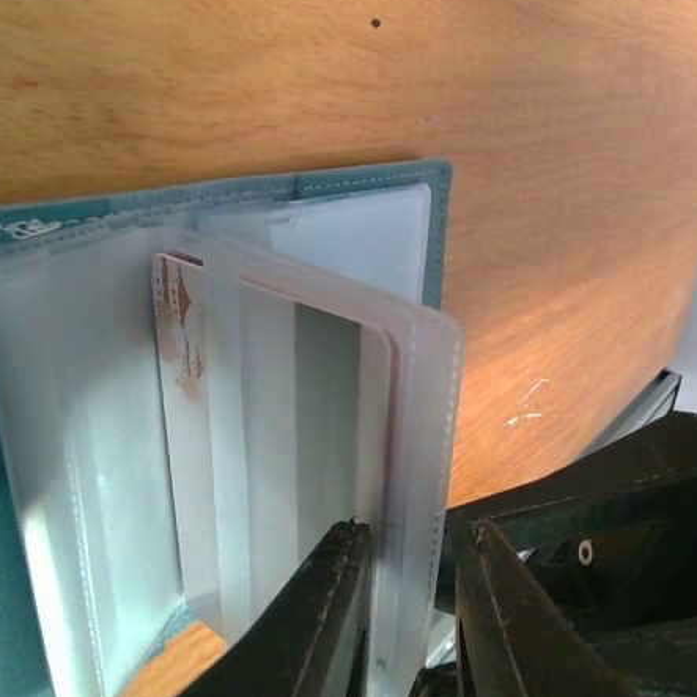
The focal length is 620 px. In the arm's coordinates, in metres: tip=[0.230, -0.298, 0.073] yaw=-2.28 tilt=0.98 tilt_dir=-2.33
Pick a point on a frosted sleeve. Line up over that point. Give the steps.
Frosted sleeve: at (424, 420)
Where the gripper would land: (405, 550)
Error right in the image: about 0.001 m
Error up in the image: about 0.025 m
Image right, in the arm's axes = (cos(yaw), sin(yaw)) = (cos(-2.28), sin(-2.28)) = (-0.651, -0.759)
Image up, in the arm's axes = (-sin(yaw), cos(yaw)) = (0.759, -0.651)
Move = error right * image right + error up * image up = 0.001 * (-0.651, -0.759) + 0.025 * (0.759, -0.651) = (0.018, -0.017) m
New position = tip + move = (0.230, -0.298) + (0.018, -0.017) = (0.248, -0.315) m
Distance to move = sqrt(0.018^2 + (-0.017)^2) = 0.025 m
Lined up before moving (within 0.02 m)? 0.025 >= 0.02, so no
